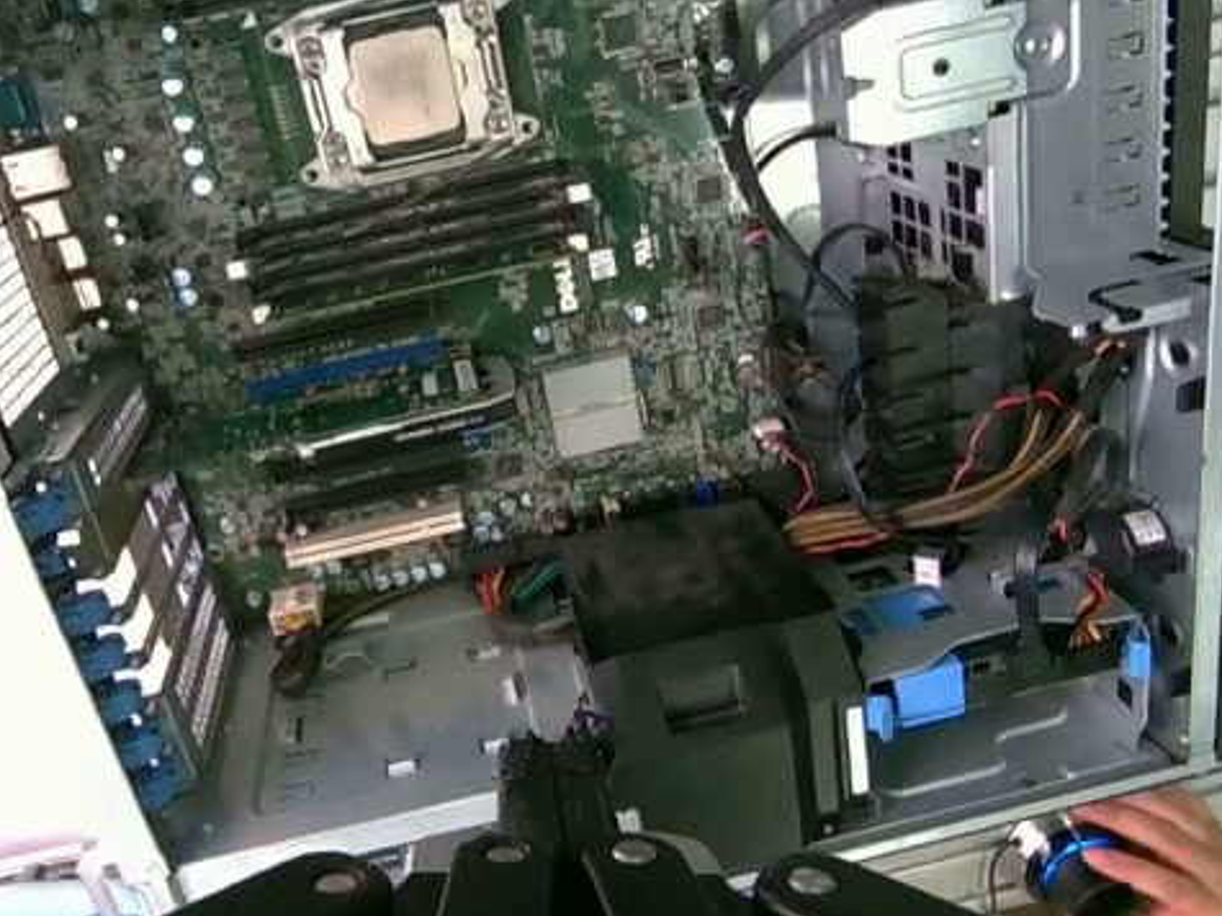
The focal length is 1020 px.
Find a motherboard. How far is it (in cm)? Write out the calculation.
Position in the image: (392, 194)
Opposite edges: (54, 258), (718, 159)
Apparent size = √((718 − 54)² + (258 − 159)²) = 671 px
Actual size ≈ 28.7 cm
Distance from the camera = focal length × actual size / apparent size = 1020 × 28.7 / 671 = 43.6 cm
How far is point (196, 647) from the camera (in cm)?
44.4
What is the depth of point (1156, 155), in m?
0.382
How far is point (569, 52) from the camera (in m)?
0.429
